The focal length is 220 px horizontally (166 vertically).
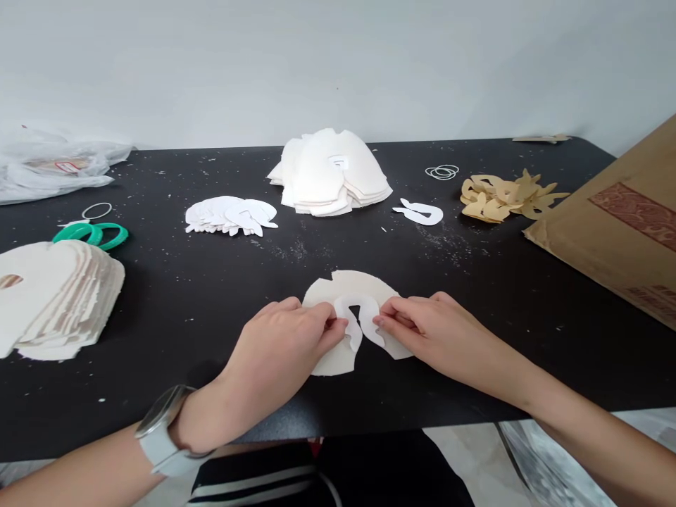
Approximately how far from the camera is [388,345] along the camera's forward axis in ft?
0.761

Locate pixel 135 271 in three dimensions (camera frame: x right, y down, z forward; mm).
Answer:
(-266, 31, 267)

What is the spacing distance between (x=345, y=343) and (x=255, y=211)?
0.883ft

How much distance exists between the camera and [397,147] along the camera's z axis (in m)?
0.486

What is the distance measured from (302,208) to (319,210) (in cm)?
2.7

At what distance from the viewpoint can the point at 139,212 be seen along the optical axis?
0.328 m

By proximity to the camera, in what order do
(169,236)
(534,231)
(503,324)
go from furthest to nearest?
(534,231) > (169,236) > (503,324)

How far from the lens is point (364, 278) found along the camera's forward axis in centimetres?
27.7

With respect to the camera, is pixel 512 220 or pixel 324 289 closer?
pixel 324 289

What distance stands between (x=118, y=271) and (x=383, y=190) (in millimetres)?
400

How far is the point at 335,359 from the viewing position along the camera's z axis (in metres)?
0.218

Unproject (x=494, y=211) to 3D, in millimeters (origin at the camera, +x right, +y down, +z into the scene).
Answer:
(248, -89, 371)

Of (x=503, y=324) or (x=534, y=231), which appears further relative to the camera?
(x=534, y=231)

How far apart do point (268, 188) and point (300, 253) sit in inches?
7.39

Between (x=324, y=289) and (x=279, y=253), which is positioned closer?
(x=324, y=289)

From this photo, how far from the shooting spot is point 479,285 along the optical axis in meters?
0.287

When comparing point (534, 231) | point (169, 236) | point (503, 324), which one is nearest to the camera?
point (503, 324)

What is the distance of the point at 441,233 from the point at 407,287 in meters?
0.133

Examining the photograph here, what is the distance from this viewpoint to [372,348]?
0.230m

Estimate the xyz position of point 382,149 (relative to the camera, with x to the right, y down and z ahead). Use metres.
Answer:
(0.094, -0.297, 0.479)

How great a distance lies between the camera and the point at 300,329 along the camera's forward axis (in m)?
0.179

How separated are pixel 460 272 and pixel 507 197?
0.205m

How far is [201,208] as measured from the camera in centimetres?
31.9
